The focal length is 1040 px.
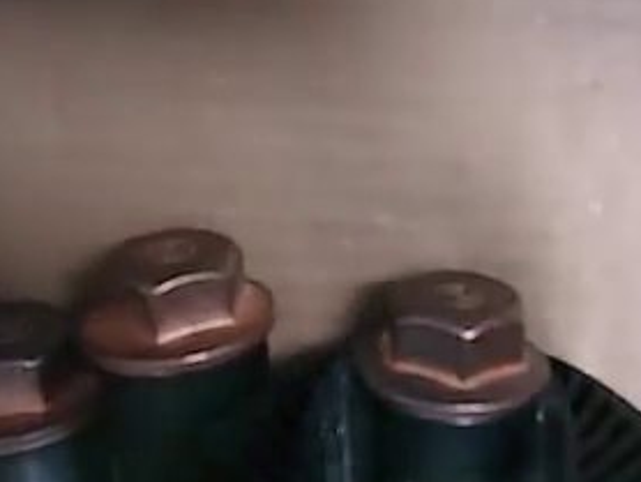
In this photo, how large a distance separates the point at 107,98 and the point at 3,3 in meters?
0.02

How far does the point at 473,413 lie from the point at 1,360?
52 mm

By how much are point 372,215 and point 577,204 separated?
0.03 m

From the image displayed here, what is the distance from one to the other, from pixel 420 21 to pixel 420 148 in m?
0.02

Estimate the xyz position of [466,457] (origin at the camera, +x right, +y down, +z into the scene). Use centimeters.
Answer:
(1.6, 2.4, 11.7)

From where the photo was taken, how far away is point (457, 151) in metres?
0.13

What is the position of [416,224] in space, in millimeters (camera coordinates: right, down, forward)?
(12, -2, 134)

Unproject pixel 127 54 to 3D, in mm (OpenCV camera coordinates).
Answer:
(-23, -23, 132)

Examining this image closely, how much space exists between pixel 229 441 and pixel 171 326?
14 millimetres

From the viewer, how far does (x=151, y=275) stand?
119 millimetres

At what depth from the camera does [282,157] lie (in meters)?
0.13

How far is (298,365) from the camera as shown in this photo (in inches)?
5.61

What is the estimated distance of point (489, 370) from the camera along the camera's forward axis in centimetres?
11.6

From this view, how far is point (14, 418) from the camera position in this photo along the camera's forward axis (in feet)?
0.40

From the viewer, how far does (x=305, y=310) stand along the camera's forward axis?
0.459ft

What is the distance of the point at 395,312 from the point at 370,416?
13 mm

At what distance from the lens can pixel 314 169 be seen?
0.437 ft

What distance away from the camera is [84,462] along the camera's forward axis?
12.5 cm
